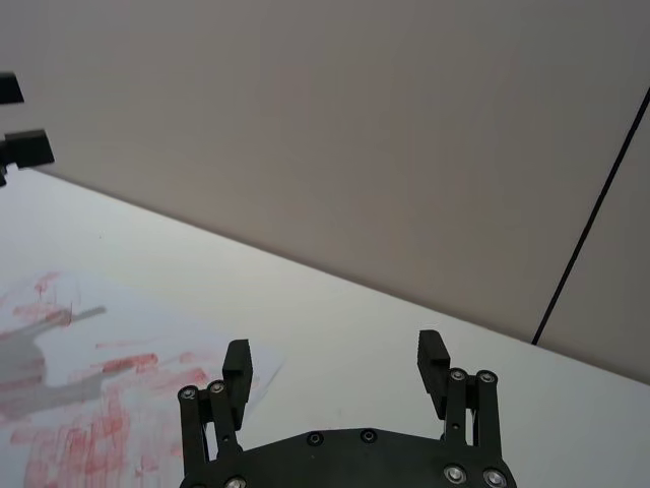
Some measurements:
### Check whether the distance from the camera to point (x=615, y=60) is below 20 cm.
no

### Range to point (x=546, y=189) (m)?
approx. 0.338 m

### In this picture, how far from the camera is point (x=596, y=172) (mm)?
approx. 314 mm

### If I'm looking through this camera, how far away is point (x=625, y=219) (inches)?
approx. 12.6 in

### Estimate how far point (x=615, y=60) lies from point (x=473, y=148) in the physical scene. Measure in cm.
approx. 11.2 cm

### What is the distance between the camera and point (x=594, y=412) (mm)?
approx. 341 mm

